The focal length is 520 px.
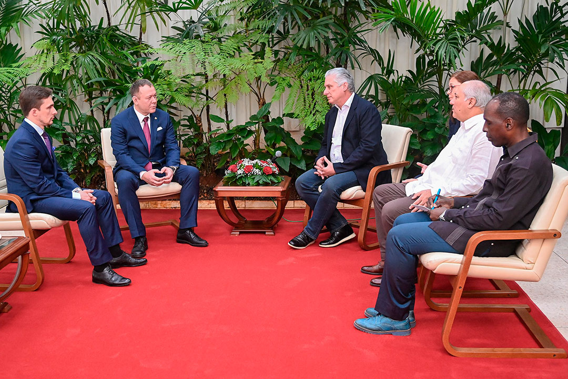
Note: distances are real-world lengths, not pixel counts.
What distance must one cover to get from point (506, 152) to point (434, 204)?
1.94ft

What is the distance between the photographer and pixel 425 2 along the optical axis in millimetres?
5410

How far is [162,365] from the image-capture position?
2.56 m

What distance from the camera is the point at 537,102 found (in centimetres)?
547

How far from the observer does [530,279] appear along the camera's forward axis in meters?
2.58

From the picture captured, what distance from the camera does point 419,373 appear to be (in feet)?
8.02

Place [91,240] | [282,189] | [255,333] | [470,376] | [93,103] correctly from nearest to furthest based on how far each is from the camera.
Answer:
1. [470,376]
2. [255,333]
3. [91,240]
4. [282,189]
5. [93,103]

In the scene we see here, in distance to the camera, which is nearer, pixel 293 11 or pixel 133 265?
pixel 133 265

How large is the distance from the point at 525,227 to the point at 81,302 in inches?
103

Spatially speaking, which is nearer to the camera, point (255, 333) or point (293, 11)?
point (255, 333)

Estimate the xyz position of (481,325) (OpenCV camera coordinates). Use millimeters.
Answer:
(1104, 760, 2900)

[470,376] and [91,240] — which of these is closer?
[470,376]

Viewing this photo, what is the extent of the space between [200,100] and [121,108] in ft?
2.76

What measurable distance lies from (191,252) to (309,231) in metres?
0.97

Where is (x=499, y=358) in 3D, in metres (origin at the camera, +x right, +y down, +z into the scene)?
(1.07, 0.84, 2.57)

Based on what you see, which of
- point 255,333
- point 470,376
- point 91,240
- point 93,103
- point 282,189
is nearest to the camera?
point 470,376

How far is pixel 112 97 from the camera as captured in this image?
546cm

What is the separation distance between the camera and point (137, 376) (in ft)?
8.11

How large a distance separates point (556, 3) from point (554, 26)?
9.4 inches

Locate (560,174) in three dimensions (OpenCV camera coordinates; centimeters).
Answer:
(134, -7, 251)

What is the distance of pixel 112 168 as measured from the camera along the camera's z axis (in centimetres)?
453

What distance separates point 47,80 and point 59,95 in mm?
576

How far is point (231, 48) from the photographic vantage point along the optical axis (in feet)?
16.8
